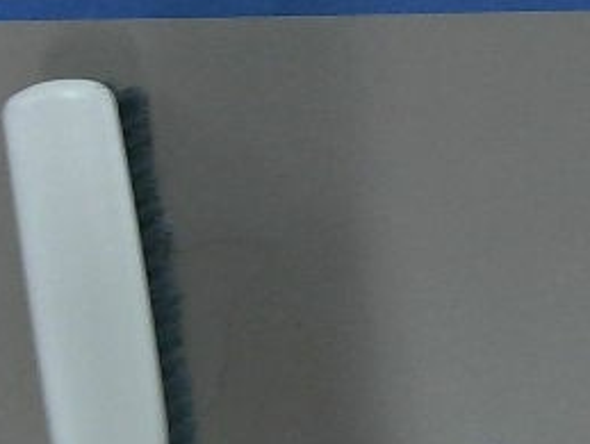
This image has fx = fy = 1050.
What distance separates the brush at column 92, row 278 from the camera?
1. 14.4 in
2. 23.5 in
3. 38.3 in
1
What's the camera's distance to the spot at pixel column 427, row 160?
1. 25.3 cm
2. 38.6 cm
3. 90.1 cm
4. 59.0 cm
2
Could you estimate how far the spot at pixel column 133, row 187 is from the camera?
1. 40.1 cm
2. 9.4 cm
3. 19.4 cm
1
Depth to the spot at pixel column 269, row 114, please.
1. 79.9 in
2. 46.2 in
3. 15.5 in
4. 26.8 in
3
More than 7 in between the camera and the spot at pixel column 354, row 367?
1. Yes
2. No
1
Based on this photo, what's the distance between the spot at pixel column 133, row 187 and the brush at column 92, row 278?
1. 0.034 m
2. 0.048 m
2
